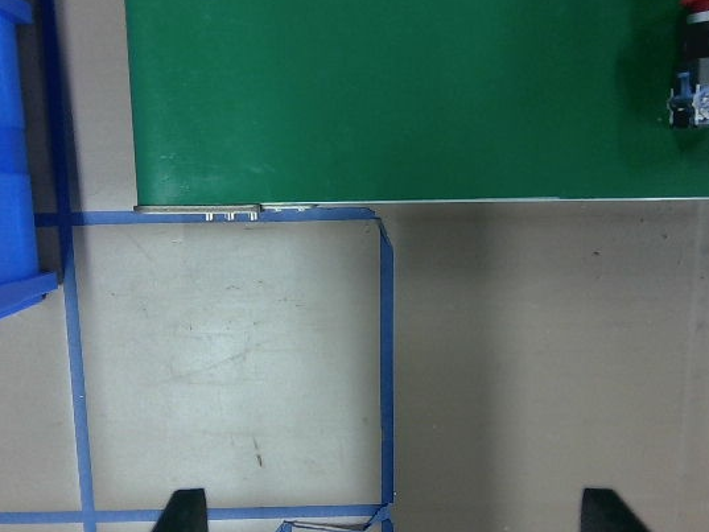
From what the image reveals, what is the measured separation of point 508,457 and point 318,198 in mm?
265

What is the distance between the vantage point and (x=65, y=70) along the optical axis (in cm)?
44.0

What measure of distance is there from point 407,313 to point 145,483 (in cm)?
24.8

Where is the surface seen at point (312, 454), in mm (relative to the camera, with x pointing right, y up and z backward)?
(-34, -150, -482)

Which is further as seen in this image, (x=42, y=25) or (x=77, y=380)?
(x=77, y=380)

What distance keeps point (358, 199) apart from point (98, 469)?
303mm

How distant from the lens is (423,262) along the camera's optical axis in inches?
18.32

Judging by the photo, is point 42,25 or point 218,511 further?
point 218,511

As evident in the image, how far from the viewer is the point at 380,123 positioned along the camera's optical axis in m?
0.381

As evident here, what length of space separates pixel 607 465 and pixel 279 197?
0.341 meters

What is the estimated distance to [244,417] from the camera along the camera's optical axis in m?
0.477

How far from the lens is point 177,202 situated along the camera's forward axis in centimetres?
38.3

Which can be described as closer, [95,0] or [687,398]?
[95,0]

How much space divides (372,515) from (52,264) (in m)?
0.316

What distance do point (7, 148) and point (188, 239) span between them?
0.437 ft

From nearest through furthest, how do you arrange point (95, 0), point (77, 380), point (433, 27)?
point (433, 27), point (95, 0), point (77, 380)

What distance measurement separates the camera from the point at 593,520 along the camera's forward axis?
5.34 inches

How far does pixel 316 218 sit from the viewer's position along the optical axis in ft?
1.504

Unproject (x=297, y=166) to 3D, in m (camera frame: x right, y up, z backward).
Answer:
(-0.035, 0.062, -0.382)

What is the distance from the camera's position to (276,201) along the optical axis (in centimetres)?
38.4

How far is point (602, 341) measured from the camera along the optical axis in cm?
47.7

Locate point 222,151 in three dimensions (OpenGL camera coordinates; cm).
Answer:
(-8.2, 7.1, -38.0)

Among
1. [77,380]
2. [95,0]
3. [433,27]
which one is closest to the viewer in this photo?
[433,27]
